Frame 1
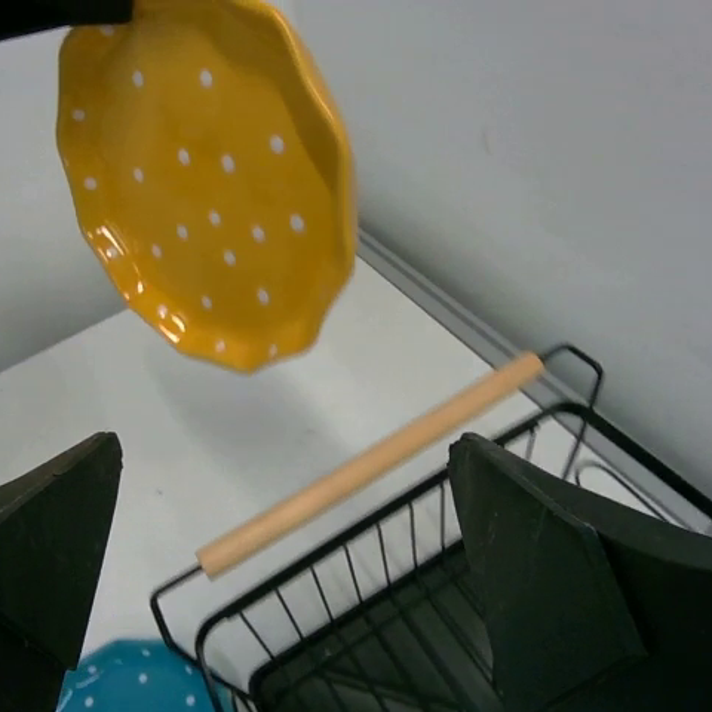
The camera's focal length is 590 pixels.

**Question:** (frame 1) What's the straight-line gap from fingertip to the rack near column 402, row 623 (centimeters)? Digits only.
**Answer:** 39.4

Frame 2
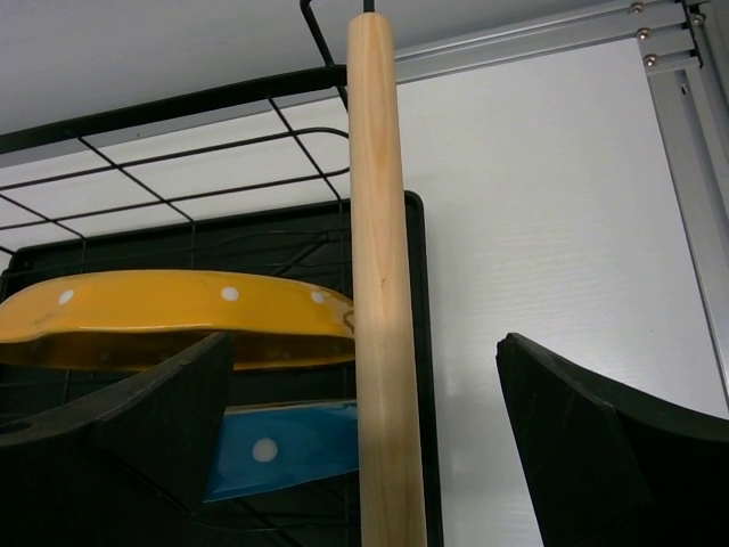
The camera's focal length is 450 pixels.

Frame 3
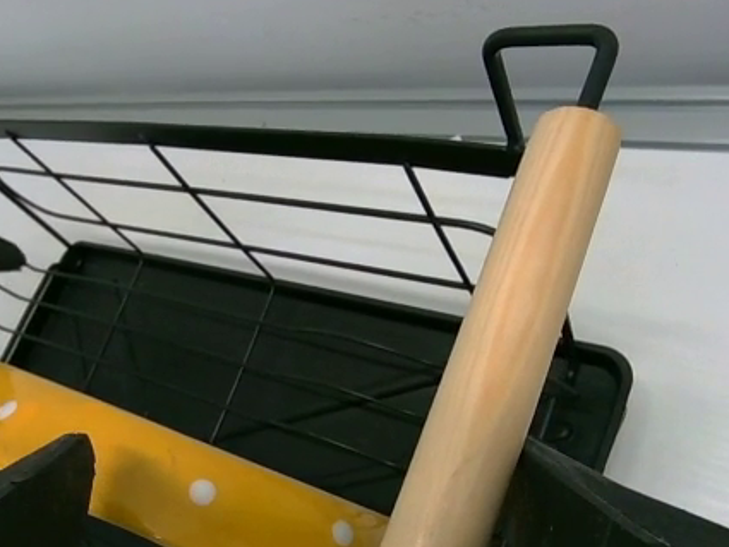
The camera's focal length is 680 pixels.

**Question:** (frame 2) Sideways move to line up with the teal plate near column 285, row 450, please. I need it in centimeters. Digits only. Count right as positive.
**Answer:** -2.9

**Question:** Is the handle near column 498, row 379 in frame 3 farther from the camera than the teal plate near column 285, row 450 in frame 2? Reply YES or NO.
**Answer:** NO

